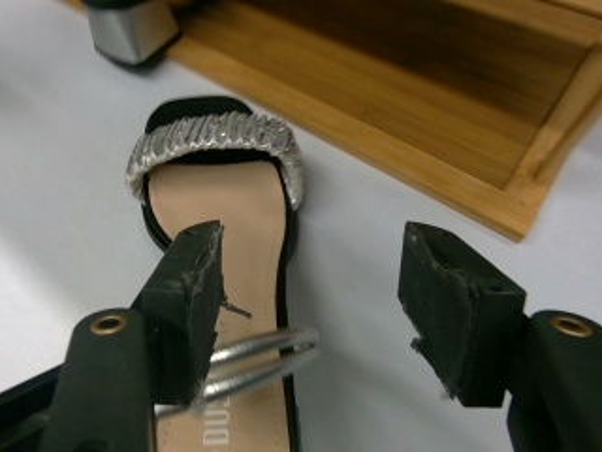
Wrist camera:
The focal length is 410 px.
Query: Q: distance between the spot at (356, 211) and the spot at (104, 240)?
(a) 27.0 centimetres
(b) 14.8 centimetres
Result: b
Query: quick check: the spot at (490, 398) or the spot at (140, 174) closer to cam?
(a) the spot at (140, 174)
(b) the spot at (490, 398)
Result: b
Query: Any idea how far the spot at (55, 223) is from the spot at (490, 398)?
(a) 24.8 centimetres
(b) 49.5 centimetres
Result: a
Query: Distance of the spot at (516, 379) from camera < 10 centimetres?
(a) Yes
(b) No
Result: a
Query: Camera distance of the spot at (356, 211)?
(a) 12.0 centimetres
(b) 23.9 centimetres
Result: b
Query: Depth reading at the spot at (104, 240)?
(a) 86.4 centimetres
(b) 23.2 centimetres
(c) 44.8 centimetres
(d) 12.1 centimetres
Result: b
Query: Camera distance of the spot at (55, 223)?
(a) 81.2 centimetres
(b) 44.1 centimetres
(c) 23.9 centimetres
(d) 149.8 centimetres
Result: c
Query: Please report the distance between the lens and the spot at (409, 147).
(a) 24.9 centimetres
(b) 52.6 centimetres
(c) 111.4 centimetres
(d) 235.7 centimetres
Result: a
